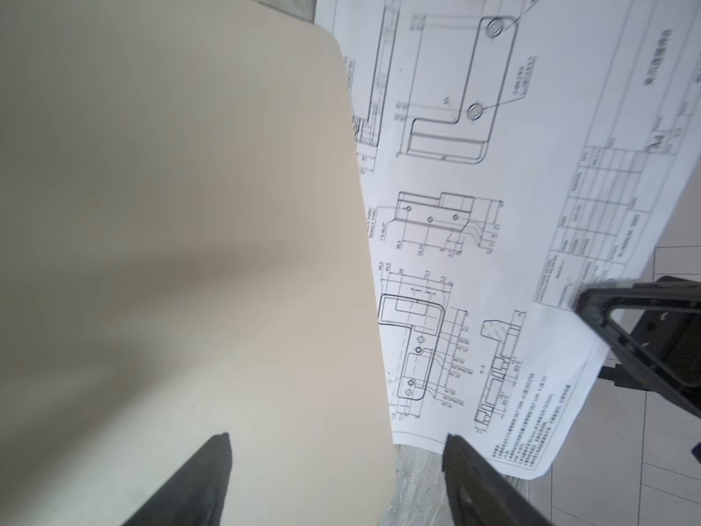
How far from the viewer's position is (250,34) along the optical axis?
0.133m

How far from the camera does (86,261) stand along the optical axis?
9.0cm

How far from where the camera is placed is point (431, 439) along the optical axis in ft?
0.789

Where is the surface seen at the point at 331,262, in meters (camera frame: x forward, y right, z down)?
(0.171, -0.012, 0.000)

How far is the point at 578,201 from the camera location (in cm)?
18.1

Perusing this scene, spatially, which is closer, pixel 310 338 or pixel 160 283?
pixel 160 283

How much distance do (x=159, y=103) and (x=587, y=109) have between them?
20.8 centimetres

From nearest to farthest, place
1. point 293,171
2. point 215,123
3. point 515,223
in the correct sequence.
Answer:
point 215,123 < point 293,171 < point 515,223

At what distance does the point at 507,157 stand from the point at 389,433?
19.4cm

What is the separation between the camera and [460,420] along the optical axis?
23.3 cm

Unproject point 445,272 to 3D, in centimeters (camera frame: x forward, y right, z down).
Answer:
(20.7, 6.5, 0.7)

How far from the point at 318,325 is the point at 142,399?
3.39 inches

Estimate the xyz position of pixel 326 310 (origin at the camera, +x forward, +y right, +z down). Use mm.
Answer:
(168, -14, 26)

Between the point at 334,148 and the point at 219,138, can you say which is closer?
the point at 219,138

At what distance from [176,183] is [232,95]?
0.147ft

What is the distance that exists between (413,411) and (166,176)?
22.3cm

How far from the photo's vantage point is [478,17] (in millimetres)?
165

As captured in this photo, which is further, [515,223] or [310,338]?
[515,223]

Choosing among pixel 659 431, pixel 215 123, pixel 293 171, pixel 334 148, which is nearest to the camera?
pixel 215 123

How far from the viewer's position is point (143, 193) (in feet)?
0.333

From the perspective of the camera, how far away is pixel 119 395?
0.095 metres

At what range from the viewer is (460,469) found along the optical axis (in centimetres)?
8.0

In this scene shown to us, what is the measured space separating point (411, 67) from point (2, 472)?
23.0 centimetres
